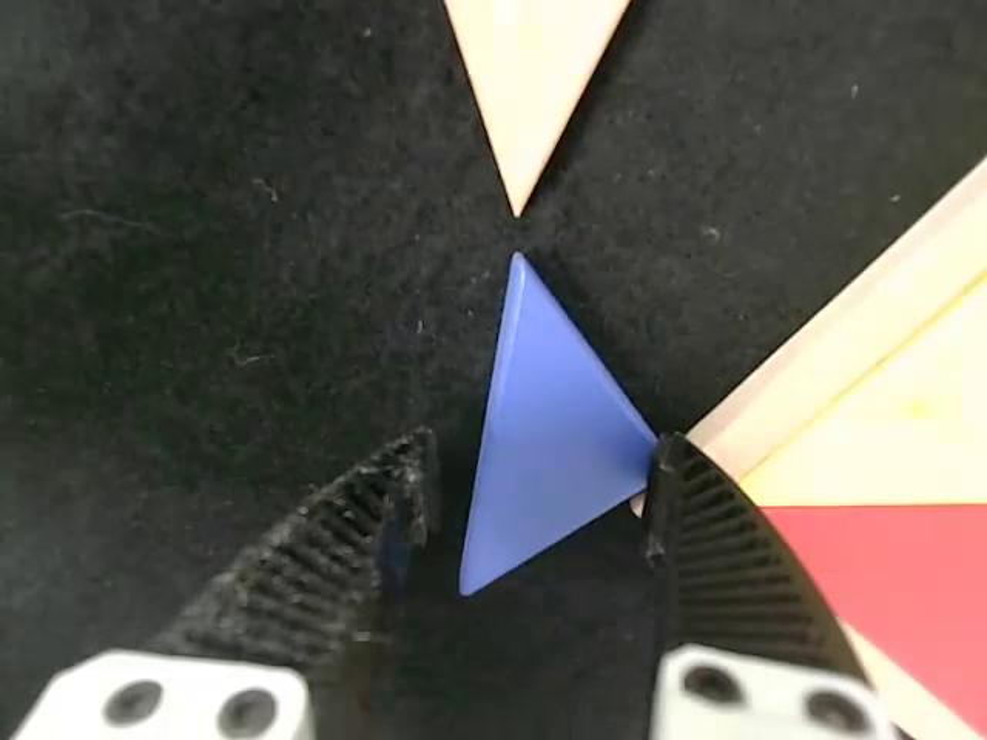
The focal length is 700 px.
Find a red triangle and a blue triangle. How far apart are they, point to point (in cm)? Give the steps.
Red triangle: pixel (899, 571), depth ≈ 13.7 cm
Blue triangle: pixel (566, 447), depth ≈ 12.4 cm
Difference in the image plane ≈ 7.1 cm
Depth difference = 13.7 - 12.4 = 1.3 cm
Distance = √(difference in the image plane² + depth difference²) = √(7.1² + 1.3²) = 7.2 cm
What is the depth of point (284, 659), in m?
0.08
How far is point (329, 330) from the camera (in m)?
0.13
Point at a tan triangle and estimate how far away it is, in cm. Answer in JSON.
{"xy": [532, 53], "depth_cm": 10.4}
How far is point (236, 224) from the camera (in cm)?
12.1
